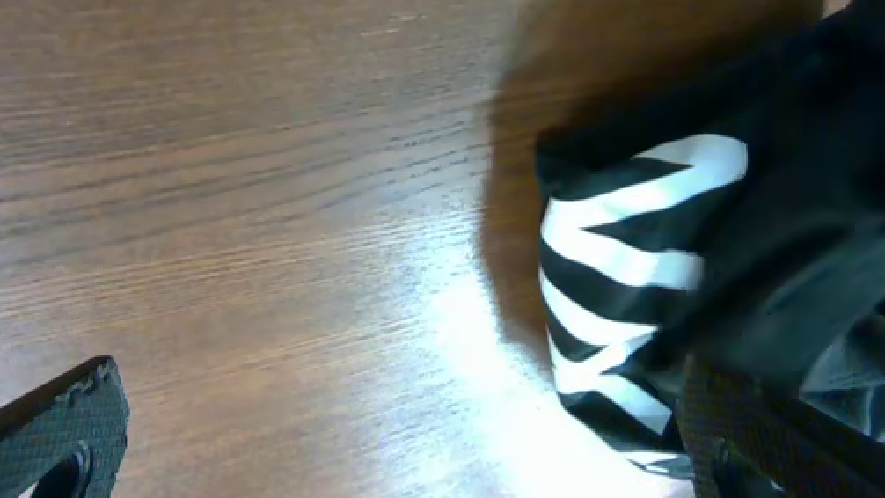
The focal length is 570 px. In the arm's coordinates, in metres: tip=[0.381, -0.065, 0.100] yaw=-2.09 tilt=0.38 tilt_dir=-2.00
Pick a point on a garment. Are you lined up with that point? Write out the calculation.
Garment: at (753, 215)
Going straight down, the gripper lands at: (278, 152)
Error right in the image ≈ 0.154 m
Error up in the image ≈ -0.021 m
Image right, in the arm's axes = (cos(yaw), sin(yaw)) = (cos(-2.09), sin(-2.09)) = (-0.496, -0.868)
Image up, in the arm's axes = (-sin(yaw), cos(yaw)) = (0.868, -0.496)
Move = error right × image right + error up × image up = 0.154 × (-0.496, -0.868) + (-0.021) × (0.868, -0.496) = (-0.095, -0.123) m
Target = tip + move = (0.381, -0.065) + (-0.095, -0.123) = (0.286, -0.188) m
Length of the move = √((-0.095)² + (-0.123)²) = 0.155 m
Lined up (within 0.02 m)? 0.155 ≥ 0.02, so no
